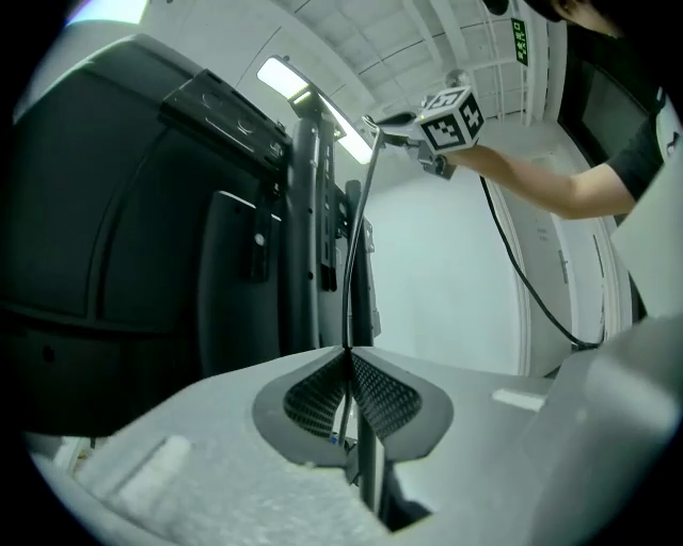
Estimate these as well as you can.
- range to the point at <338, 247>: 40 centimetres
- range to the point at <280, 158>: 23 centimetres
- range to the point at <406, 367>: 7 centimetres
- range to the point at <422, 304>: 128 centimetres
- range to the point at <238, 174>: 20 centimetres
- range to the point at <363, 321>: 35 centimetres
